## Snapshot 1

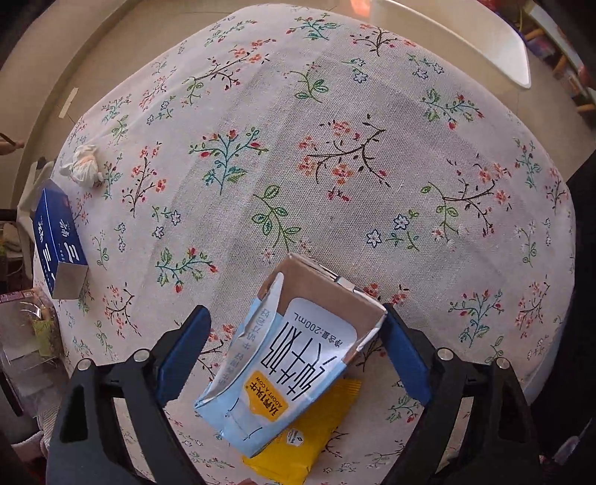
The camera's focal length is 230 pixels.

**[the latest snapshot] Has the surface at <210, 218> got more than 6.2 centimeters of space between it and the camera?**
yes

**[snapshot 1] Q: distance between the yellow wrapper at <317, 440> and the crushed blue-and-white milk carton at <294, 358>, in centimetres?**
I get 9.3 centimeters.

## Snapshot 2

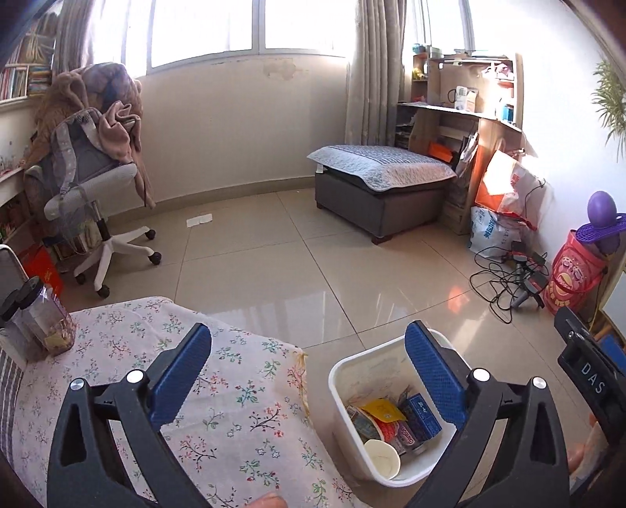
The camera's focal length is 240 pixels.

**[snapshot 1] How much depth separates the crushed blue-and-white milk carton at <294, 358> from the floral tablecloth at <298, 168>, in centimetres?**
By about 2.9 centimeters.

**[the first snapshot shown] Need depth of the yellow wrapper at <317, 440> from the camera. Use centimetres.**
12.0 centimeters.

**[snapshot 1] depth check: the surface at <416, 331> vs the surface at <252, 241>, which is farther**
It would be the surface at <252, 241>.

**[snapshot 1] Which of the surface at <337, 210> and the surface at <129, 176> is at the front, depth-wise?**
The closer one is the surface at <337, 210>.

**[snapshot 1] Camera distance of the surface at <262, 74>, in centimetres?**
Roughly 12.4 centimeters.

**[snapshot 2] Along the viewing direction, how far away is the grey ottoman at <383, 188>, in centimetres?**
I'd estimate 90.1 centimeters.

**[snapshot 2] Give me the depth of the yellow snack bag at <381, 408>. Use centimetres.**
Roughly 39.7 centimeters from the viewpoint.

